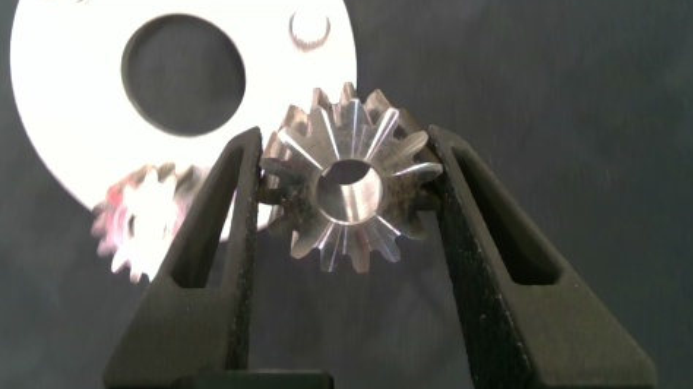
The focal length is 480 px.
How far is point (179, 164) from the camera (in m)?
0.191
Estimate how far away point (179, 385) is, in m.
0.061
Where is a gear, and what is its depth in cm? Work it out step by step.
Location: (345, 214)
Opposite edges: (264, 156), (420, 199)
Size in pixels = √((420 - 264)² + (199 - 156)²) = 162 px
Actual size ≈ 3.6 cm
Depth = focal length × actual size / size in pixels = 480 × 3.6 / 162 = 10.7 cm
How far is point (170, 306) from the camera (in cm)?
7.3
